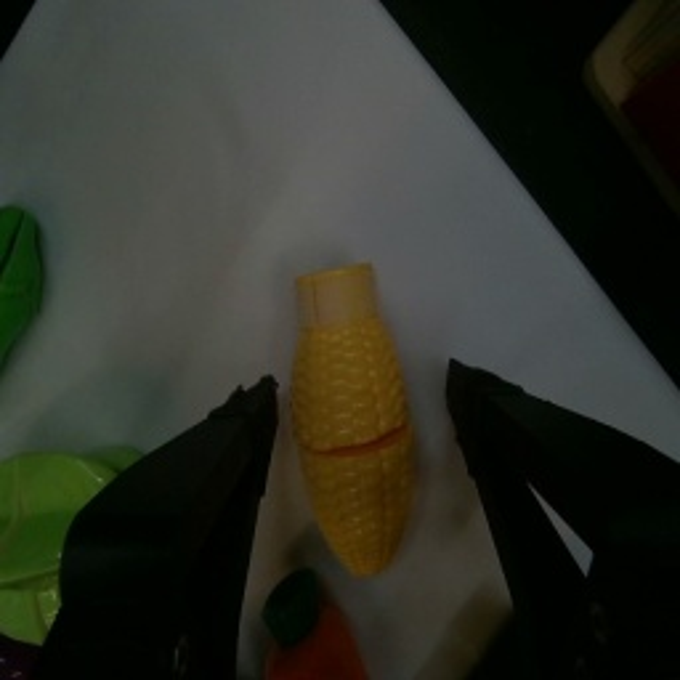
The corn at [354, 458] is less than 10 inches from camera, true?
Yes.
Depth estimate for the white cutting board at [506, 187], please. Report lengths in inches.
5.5 inches.
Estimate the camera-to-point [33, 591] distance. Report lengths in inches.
5.2 inches.
